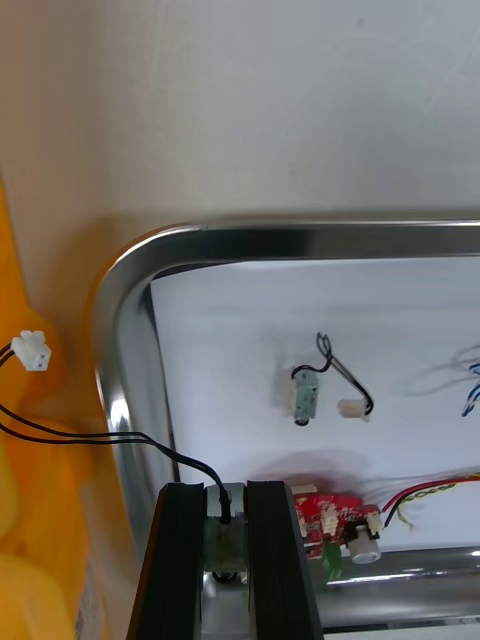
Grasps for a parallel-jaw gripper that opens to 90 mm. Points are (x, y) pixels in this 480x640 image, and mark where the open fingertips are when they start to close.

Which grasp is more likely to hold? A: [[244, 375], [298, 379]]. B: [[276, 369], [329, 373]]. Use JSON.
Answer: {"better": "B", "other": "finger_hits_object"}

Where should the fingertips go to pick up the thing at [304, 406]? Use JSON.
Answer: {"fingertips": [[265, 384], [339, 380]]}

